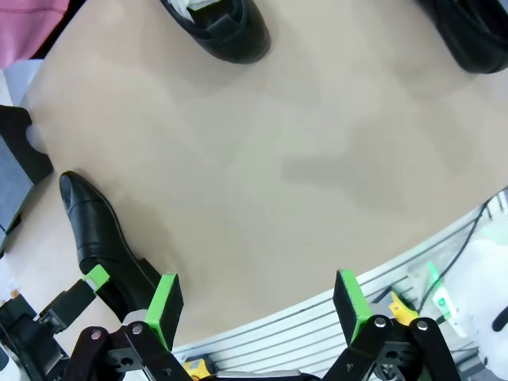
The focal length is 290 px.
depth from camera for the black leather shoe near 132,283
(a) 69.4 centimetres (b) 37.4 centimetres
(b)
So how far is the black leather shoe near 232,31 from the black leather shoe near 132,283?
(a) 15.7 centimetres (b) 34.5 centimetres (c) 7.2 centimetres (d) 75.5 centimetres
(b)
